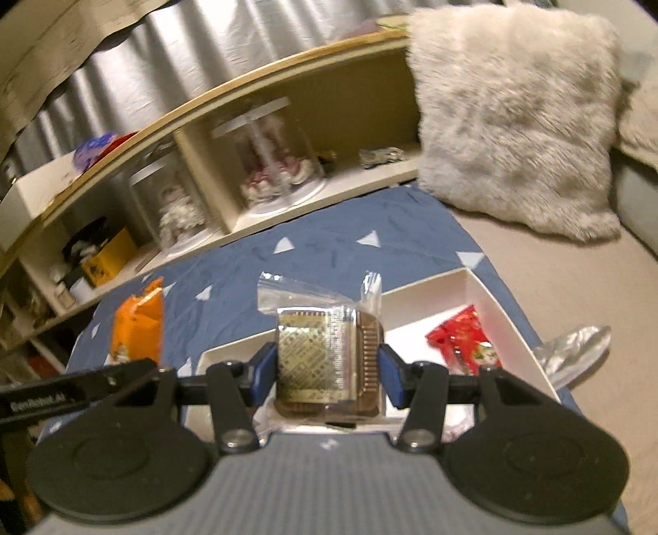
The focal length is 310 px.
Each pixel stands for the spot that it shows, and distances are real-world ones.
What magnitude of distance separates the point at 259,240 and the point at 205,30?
64.9 centimetres

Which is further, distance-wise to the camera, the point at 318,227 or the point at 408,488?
the point at 318,227

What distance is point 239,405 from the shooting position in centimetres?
7.0

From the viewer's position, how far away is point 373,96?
0.70 meters

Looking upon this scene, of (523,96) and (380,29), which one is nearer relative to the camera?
(523,96)

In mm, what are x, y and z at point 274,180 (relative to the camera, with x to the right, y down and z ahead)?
(-111, -201, 593)

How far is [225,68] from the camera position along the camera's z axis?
2.172ft

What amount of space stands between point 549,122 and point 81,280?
3.690 feet

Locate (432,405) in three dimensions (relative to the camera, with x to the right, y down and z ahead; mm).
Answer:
(26, 32, 70)

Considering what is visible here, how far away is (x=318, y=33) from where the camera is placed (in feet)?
2.05

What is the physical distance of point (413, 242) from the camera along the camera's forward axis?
0.42m

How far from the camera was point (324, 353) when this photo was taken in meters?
0.13

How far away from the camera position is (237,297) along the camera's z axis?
18.27 inches

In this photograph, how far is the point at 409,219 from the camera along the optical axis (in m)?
0.47

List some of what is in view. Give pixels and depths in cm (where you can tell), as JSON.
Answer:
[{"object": "red packet", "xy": [463, 338], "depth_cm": 26.1}, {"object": "clear-wrapped brown cake", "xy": [329, 354]}]

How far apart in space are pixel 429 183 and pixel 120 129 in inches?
35.09

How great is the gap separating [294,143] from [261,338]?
451mm

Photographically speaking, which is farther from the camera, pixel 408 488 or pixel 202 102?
pixel 202 102
